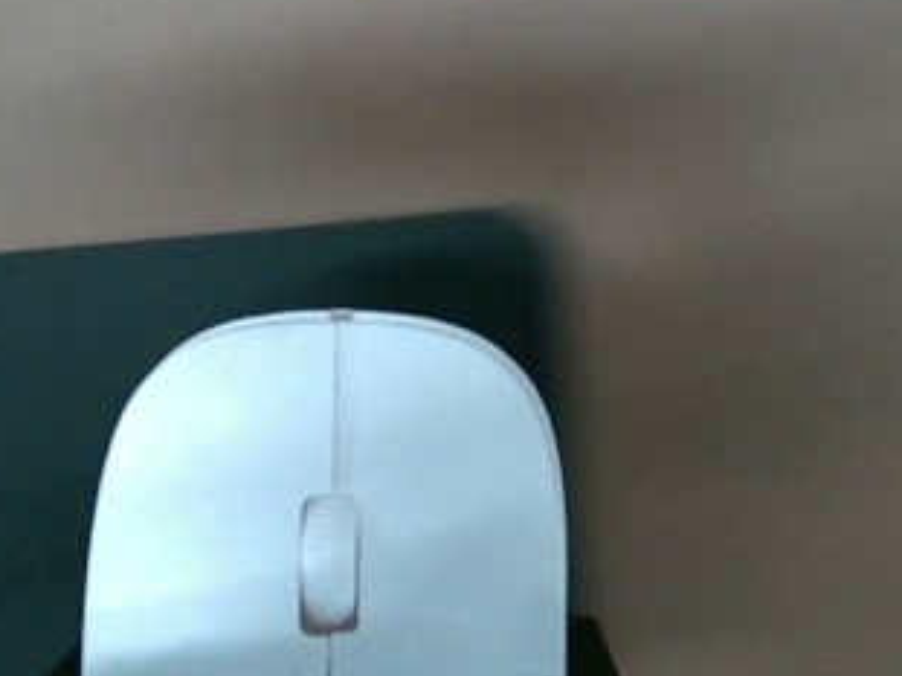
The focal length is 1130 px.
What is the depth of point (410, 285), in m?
0.209
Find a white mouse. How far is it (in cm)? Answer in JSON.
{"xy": [326, 575], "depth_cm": 13.9}
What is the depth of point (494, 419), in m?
0.146
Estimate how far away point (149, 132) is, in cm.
20.4
